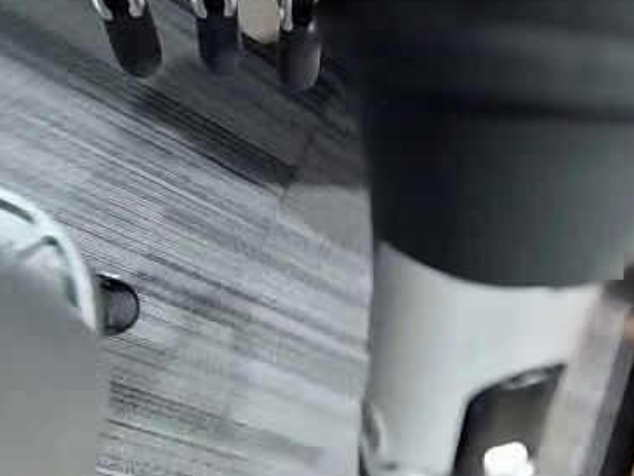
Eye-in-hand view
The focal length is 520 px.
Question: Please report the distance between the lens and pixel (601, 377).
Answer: 0.881 metres

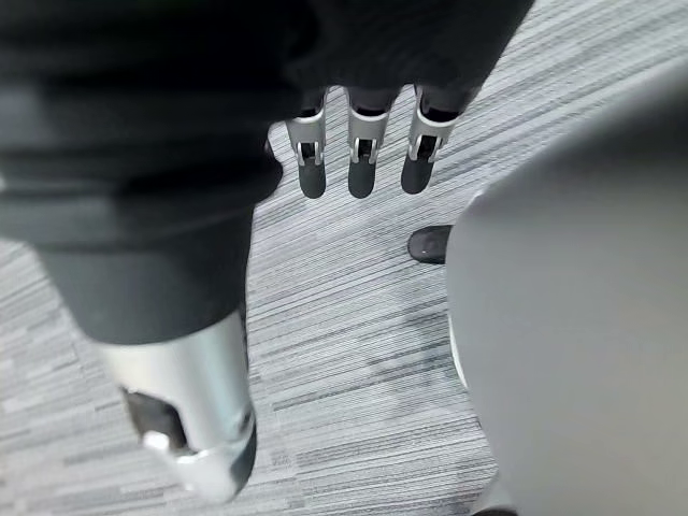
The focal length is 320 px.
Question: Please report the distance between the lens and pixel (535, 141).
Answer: 0.500 metres

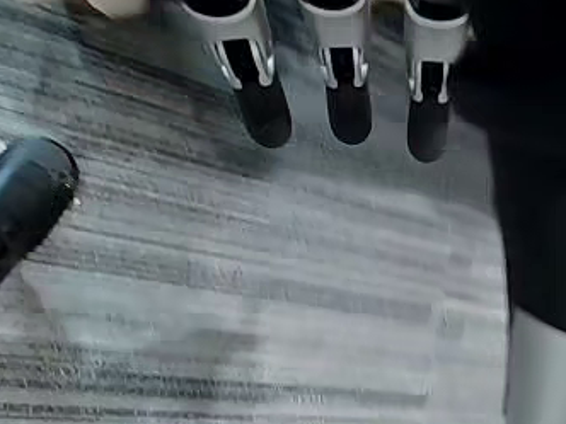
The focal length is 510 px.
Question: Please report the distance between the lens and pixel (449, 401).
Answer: 0.664 metres

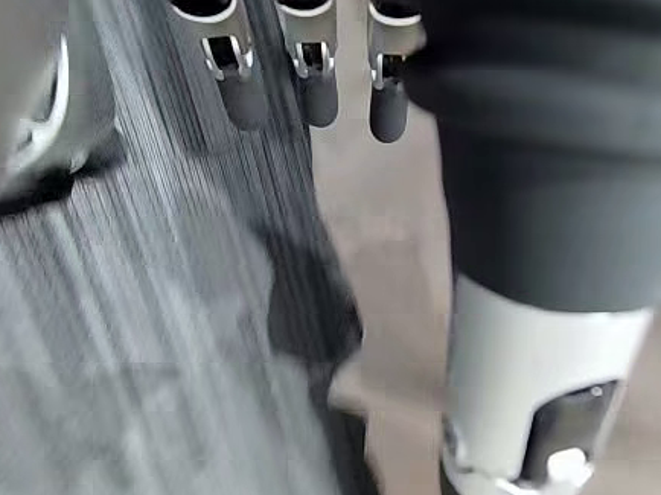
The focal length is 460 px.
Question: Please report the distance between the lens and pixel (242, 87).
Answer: 0.162 metres

